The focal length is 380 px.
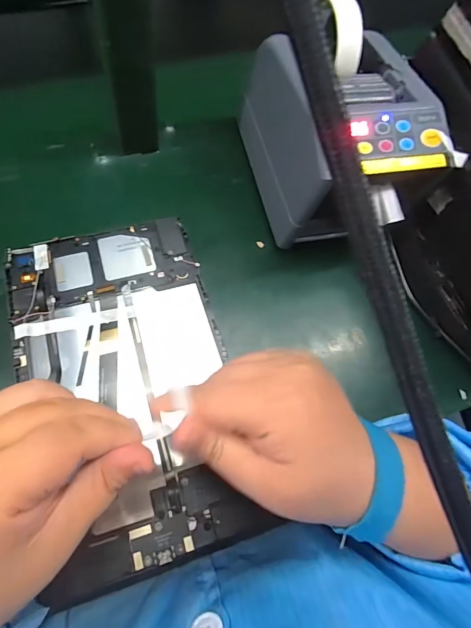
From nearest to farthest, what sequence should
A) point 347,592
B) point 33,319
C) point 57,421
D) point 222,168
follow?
1. point 57,421
2. point 347,592
3. point 33,319
4. point 222,168

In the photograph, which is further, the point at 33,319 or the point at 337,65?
the point at 337,65

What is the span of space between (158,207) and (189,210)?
0.108 ft

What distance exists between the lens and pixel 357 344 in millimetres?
360

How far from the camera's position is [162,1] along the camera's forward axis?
99.5 cm

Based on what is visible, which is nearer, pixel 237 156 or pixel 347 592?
pixel 347 592

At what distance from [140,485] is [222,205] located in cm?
28.0

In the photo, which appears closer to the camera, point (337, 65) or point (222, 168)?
point (337, 65)

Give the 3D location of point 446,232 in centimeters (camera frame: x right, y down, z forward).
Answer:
(18.7, -7.6, 35.9)

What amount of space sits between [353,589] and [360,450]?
0.274ft

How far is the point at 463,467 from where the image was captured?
0.804 ft

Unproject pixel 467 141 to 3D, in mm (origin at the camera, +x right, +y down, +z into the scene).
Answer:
(185, -142, 318)

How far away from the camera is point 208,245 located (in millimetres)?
380

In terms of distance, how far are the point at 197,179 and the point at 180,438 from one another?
310 mm

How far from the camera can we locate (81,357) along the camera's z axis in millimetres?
264

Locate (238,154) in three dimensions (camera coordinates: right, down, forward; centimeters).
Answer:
(0.0, -18.4, 42.1)

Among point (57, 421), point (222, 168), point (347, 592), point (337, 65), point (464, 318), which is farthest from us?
point (222, 168)

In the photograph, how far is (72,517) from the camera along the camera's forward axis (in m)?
0.16

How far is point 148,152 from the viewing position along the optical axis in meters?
0.40

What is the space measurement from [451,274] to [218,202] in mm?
232

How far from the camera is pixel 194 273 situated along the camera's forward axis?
0.30 meters

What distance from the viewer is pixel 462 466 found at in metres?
0.24

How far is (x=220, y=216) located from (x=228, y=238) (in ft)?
0.09
